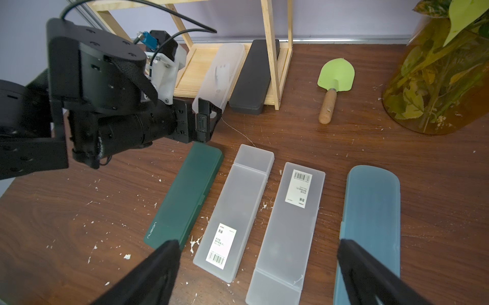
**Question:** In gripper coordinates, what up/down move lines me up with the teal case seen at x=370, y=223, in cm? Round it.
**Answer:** Down by 12 cm

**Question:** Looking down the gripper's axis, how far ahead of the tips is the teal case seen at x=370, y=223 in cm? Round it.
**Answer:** 13 cm

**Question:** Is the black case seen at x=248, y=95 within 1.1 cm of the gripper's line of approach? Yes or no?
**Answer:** No

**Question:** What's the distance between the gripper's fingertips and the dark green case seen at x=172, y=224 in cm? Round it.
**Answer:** 28 cm

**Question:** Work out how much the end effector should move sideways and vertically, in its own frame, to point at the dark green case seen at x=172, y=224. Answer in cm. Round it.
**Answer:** Left by 15 cm, then down by 16 cm

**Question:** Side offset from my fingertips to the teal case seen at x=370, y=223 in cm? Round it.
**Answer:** Right by 18 cm

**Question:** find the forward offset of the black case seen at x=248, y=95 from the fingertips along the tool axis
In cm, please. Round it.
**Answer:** 32 cm

